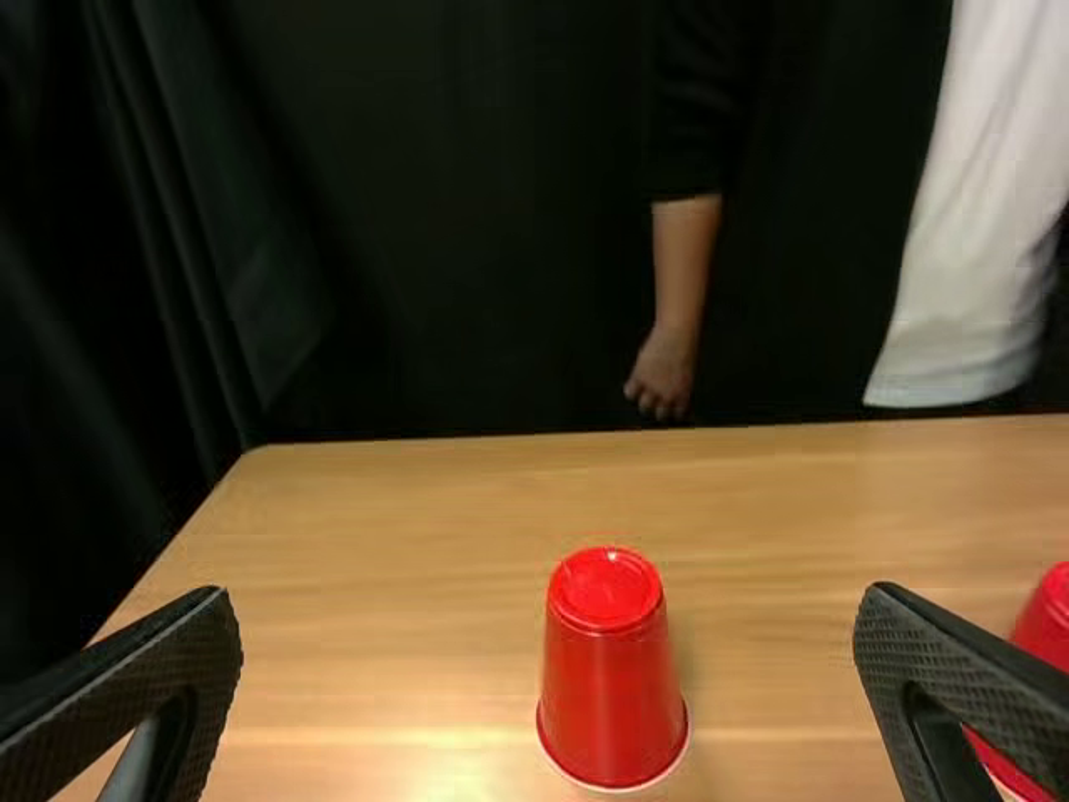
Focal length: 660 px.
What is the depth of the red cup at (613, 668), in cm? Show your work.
Physical size ≈ 7.3 cm
Edge pixels: (543, 682), (671, 657)
Apparent size = √((671 - 543)² + (682 - 657)²) = 130 px
Depth = focal length × physical size / apparent size = 660 × 7.3 / 130 = 37.1 cm
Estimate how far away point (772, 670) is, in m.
0.427
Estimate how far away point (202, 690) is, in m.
0.072
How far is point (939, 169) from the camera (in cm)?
59.3
